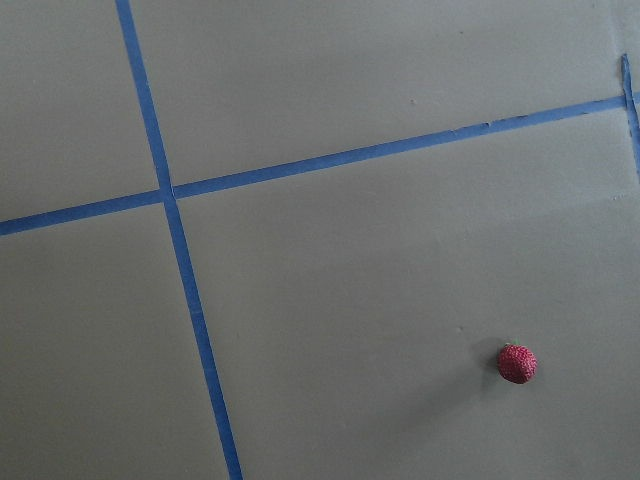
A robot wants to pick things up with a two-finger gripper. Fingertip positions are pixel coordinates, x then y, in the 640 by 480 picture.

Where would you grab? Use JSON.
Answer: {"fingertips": [[473, 373], [543, 346]]}

